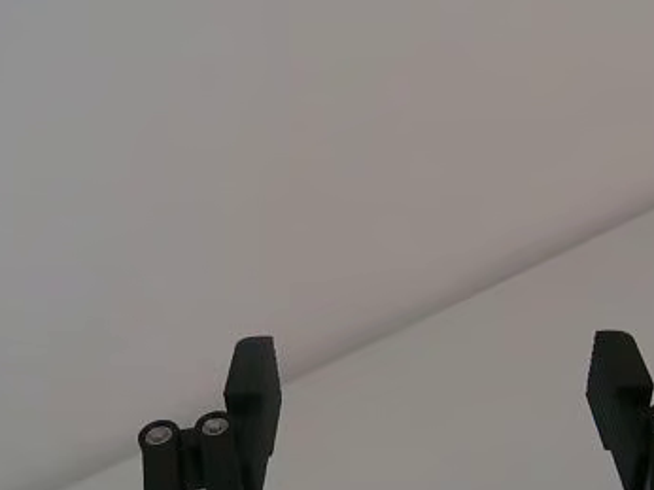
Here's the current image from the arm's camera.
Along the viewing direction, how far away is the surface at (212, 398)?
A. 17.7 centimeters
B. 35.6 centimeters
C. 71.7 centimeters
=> B
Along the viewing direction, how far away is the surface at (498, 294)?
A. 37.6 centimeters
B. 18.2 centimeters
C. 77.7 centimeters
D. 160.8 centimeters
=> A
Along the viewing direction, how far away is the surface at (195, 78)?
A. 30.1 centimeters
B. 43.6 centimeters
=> A
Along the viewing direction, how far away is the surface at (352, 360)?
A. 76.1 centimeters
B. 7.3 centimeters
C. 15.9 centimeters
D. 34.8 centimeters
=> D
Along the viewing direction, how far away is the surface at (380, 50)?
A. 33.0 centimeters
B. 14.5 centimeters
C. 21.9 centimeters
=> A
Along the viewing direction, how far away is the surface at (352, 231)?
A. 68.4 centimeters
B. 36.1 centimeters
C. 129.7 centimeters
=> B
